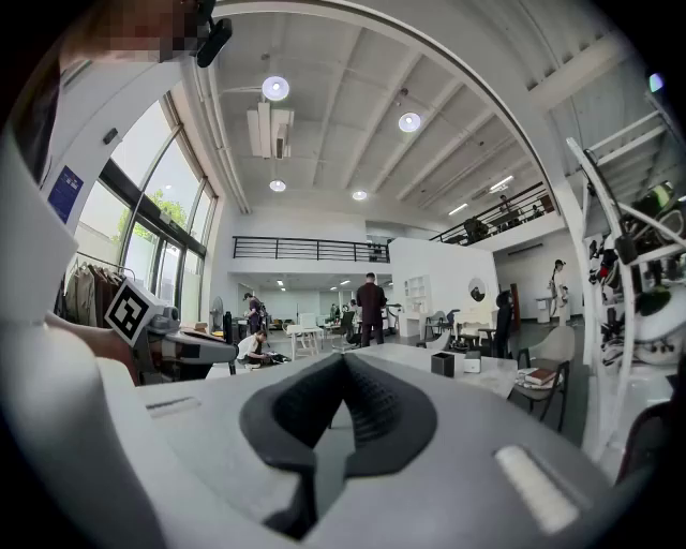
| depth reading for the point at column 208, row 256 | 3.8 m |
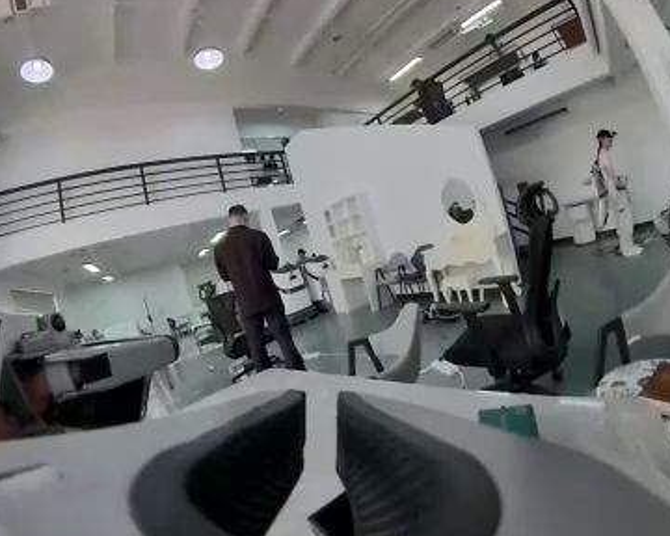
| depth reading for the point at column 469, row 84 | 4.3 m |
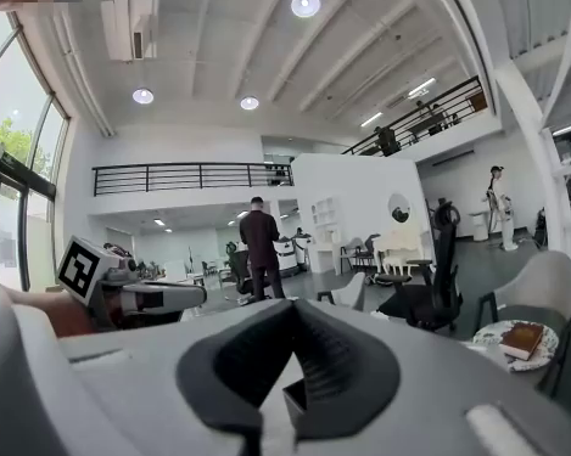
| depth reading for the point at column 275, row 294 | 2.5 m |
